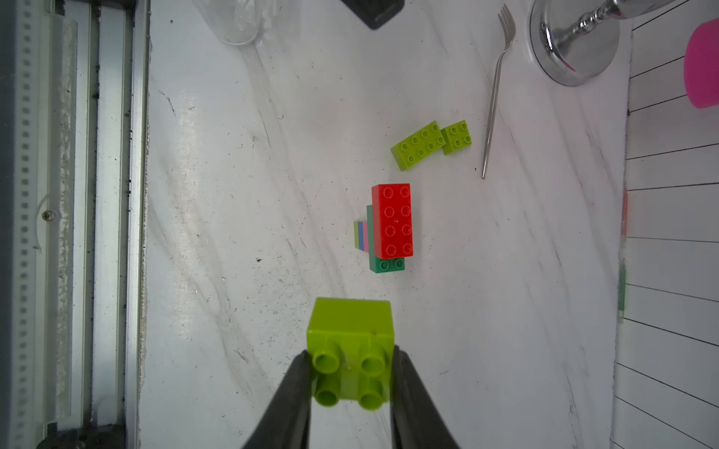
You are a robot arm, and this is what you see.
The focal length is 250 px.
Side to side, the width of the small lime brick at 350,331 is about 0.031 m.
